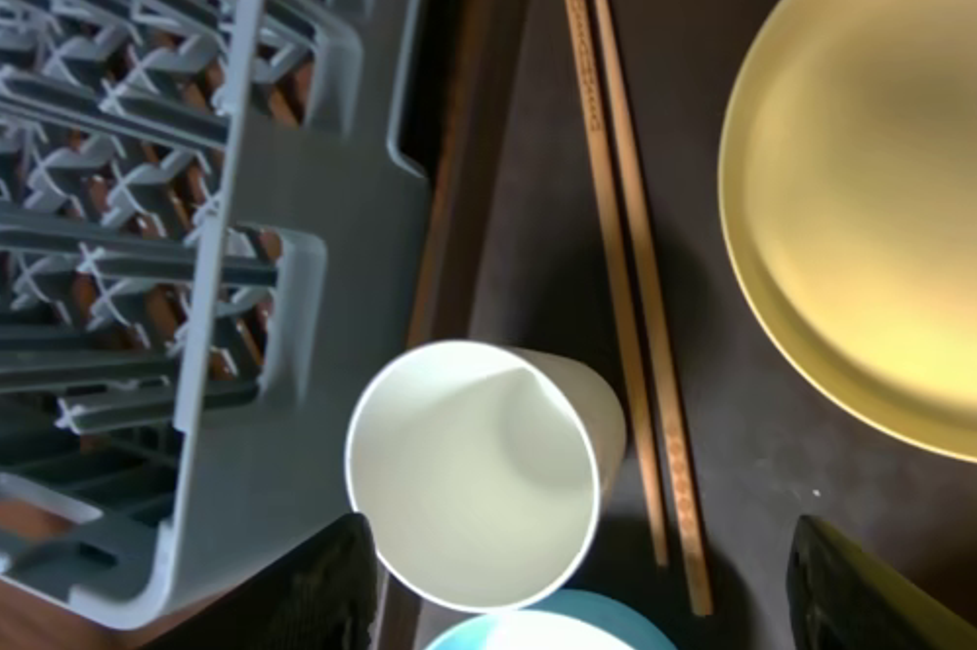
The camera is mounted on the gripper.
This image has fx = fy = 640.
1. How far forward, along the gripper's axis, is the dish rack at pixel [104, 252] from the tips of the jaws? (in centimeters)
12.4 centimeters
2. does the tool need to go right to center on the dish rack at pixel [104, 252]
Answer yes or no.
no
